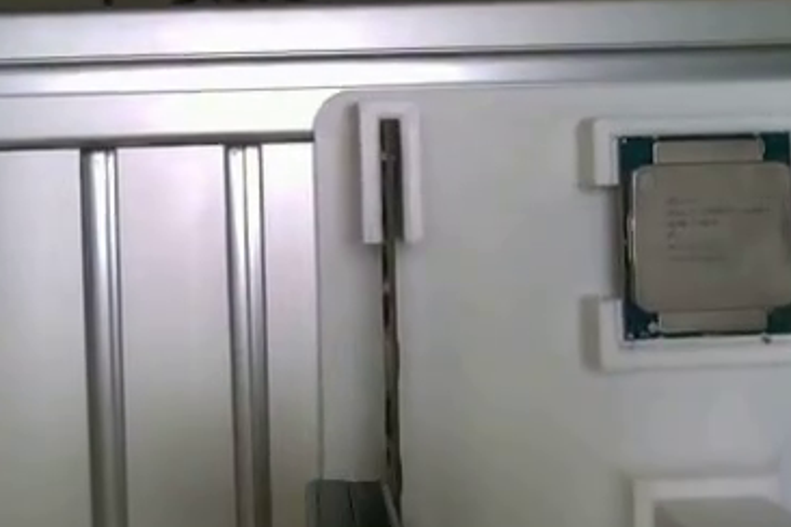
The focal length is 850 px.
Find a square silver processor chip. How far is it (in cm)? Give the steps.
Position in the image: (712, 223)
Edge pixels: (712, 154), (712, 329)
Apparent size = 329 − 154 = 175 px
True size ≈ 4.5 cm
Distance from the camera = focal length × true size / apparent size = 850 × 4.5 / 175 = 21.9 cm
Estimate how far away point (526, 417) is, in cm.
22.5
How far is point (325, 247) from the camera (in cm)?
22.9
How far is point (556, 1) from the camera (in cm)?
23.7
